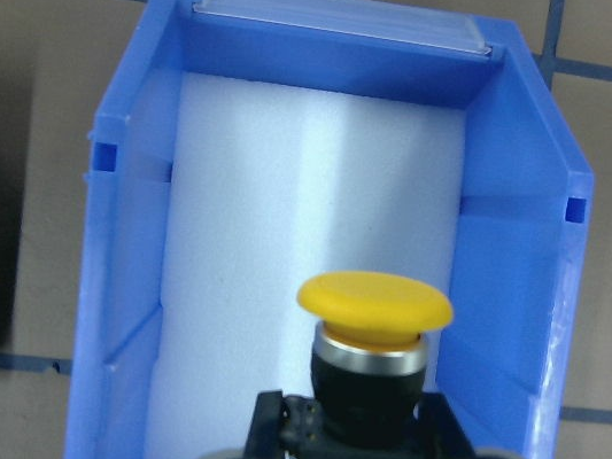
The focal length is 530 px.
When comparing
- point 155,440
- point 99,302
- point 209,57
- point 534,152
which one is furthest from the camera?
point 155,440

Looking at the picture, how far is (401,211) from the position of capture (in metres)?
0.321

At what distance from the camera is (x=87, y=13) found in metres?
0.328

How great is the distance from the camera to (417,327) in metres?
0.135

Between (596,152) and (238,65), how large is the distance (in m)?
0.248

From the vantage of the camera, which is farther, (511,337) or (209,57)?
(209,57)

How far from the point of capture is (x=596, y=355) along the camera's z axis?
0.370m

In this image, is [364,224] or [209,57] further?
[364,224]

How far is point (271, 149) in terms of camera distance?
31.3 centimetres

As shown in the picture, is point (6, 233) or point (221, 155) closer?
point (221, 155)

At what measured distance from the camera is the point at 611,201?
36.3 cm

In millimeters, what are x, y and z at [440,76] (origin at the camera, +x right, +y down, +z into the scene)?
(75, -86, 297)

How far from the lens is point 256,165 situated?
0.313 meters

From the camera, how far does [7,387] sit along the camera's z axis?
1.109 feet

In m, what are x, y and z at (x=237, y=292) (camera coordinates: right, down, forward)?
(-0.041, 0.037, 0.315)

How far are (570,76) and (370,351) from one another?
308 mm

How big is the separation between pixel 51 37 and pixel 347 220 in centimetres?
21.4

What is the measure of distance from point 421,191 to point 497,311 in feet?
0.287

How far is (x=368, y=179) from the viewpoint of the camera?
1.044ft

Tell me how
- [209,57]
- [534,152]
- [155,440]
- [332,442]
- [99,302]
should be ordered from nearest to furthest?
[332,442], [99,302], [534,152], [209,57], [155,440]

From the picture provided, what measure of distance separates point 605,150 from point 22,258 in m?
0.391

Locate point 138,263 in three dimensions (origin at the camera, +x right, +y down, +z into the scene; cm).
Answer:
(-7.7, 1.6, 24.6)

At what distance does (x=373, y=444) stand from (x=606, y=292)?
31.0 cm
